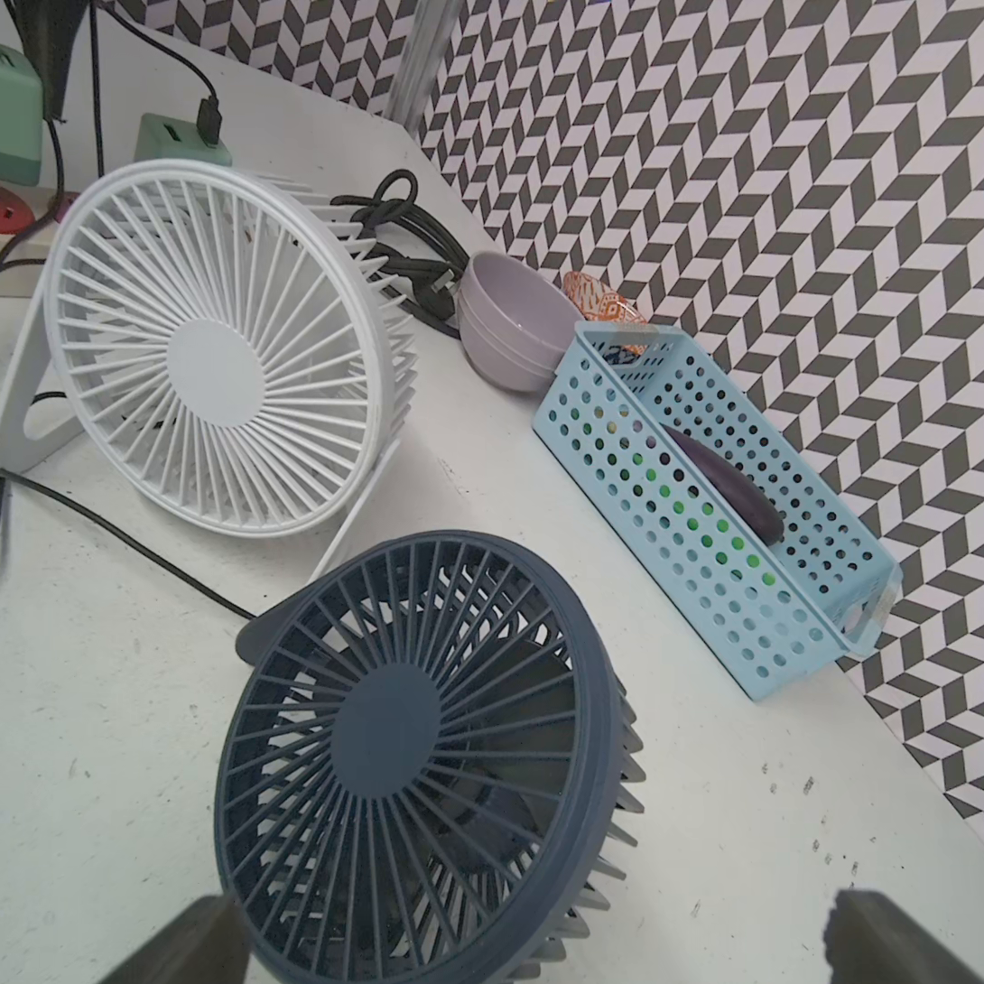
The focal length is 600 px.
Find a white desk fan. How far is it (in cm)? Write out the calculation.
Pixel: (214, 325)
Edge pixels: (166, 509), (281, 179)
Apparent span = sqrt((281 - 166)^2 + (509 - 179)^2) = 349 px
Physical span: about 12.9 cm
Depth = focal length * physical span / apparent span = 600 * 12.9 / 349 = 22.2 cm
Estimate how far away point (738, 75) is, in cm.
52.5
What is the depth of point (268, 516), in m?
0.261
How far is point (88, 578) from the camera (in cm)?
24.8
